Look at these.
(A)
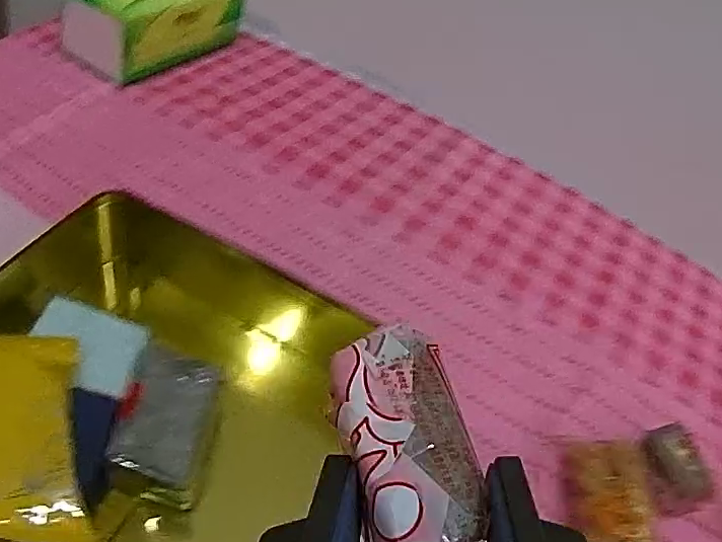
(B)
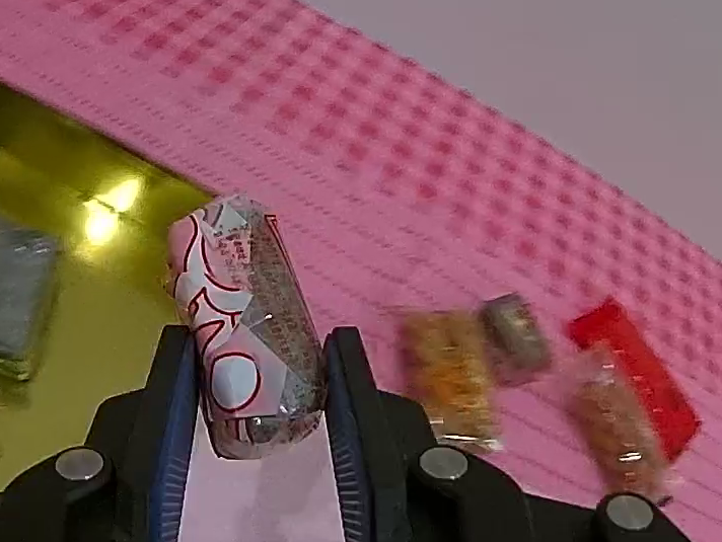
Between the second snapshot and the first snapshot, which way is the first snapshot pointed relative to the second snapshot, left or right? Left.
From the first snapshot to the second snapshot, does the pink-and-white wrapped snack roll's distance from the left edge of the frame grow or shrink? Shrink.
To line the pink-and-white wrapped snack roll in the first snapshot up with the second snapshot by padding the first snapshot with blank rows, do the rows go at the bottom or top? Bottom.
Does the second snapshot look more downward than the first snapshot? Yes.
